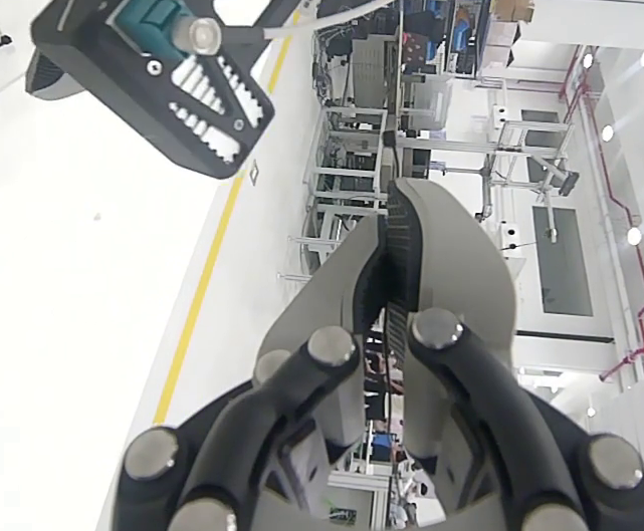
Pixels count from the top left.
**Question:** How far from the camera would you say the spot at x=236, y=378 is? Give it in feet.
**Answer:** Somewhere near 9.8 ft.

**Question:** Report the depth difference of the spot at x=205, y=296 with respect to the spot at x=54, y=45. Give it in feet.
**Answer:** By about 7.5 ft.

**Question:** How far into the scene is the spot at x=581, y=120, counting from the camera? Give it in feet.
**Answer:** Approximately 22.2 ft.

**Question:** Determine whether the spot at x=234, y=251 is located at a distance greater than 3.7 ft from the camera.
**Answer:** yep

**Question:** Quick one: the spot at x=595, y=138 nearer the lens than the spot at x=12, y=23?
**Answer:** nope

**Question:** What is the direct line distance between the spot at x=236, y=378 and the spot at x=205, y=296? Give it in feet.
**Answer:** Around 2.5 ft.

